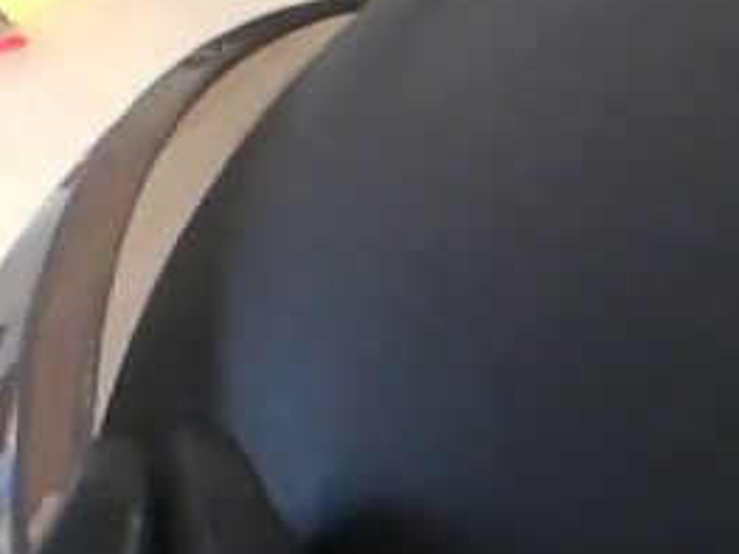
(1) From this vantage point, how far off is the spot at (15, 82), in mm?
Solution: About 728 millimeters.
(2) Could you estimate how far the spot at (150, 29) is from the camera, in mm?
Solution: Estimated at 704 millimeters.
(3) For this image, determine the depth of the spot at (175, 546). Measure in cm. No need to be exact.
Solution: 10 centimeters, roughly.
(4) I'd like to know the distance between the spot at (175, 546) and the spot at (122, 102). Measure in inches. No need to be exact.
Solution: About 24 inches apart.
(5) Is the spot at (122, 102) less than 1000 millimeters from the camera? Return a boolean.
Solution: true
